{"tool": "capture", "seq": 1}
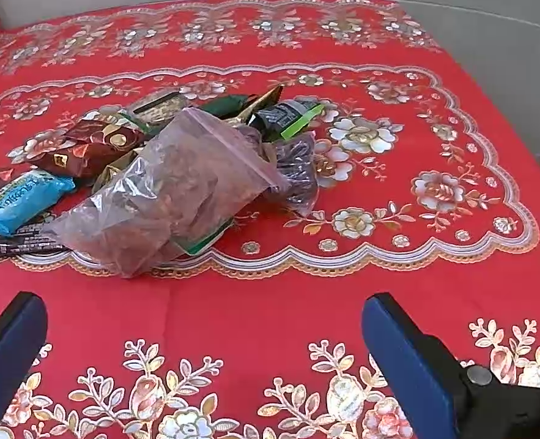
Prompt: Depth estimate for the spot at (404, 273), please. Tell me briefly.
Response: Somewhere near 0.231 m.

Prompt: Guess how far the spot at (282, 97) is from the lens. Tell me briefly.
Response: 0.363 m.

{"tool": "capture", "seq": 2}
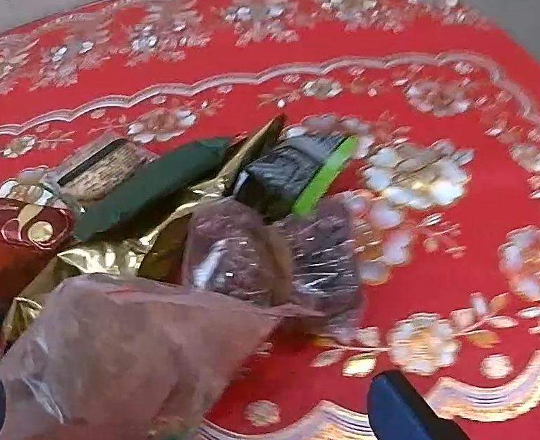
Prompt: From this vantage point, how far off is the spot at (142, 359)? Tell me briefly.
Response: It's about 0.109 m away.

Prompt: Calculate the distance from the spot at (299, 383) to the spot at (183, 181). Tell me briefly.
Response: My estimate is 0.101 m.

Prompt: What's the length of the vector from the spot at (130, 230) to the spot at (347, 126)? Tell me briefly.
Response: The distance is about 0.155 m.

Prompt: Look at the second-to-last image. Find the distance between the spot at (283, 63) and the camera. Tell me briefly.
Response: About 0.413 m from the camera.

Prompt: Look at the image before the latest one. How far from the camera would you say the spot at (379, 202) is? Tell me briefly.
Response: That's 0.271 m.

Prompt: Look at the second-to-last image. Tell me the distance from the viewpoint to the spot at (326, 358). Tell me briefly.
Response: That's 0.196 m.

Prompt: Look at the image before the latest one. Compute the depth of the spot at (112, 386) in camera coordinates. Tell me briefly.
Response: Maybe 0.177 m.

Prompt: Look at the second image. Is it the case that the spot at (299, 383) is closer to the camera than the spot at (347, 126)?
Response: Yep

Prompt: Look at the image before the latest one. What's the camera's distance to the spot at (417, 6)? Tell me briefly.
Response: Somewhere near 0.628 m.

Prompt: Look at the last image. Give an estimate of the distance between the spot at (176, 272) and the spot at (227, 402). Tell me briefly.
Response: I'd say 0.067 m.

